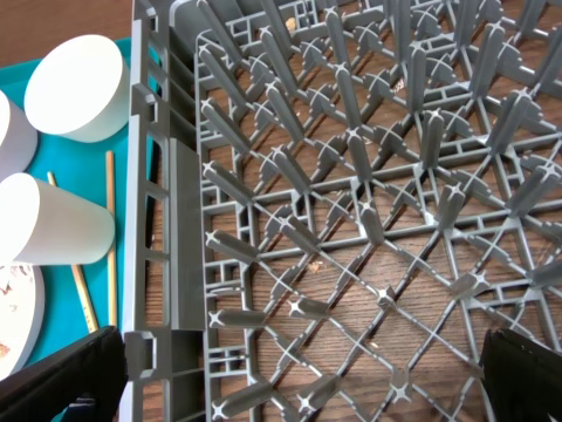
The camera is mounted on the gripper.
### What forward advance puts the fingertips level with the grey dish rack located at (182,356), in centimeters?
14.1 centimeters

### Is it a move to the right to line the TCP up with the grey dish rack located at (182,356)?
nope

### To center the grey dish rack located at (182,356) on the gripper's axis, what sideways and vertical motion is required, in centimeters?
left by 9.4 centimeters, down by 14.9 centimeters

